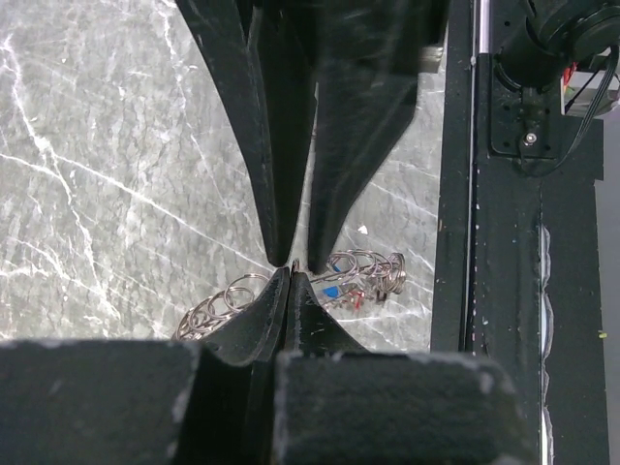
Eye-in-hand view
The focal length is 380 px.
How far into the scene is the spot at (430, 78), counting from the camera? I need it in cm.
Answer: 40.8 cm
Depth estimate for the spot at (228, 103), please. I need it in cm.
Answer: 11.2 cm
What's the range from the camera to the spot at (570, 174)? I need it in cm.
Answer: 37.4 cm
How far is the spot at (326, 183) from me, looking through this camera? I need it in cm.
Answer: 11.9 cm
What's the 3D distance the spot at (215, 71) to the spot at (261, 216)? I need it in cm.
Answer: 4.9 cm
